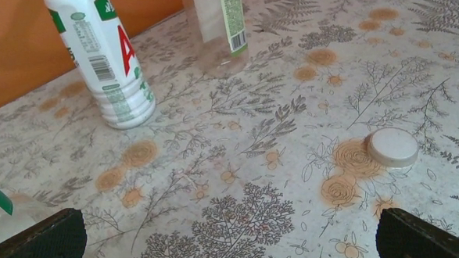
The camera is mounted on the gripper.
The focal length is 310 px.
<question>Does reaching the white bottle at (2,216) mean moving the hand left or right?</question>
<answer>Left</answer>
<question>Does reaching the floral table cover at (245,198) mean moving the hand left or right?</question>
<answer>Right</answer>
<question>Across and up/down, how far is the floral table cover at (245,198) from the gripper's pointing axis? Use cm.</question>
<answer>1.5cm to the right and 10.8cm down</answer>
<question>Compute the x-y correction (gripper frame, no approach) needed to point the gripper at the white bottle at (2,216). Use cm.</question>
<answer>10.8cm to the left and 3.3cm down</answer>
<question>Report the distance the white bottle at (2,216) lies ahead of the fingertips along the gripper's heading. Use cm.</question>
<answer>3.6cm</answer>
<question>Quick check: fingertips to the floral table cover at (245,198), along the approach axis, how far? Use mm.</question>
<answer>137mm</answer>
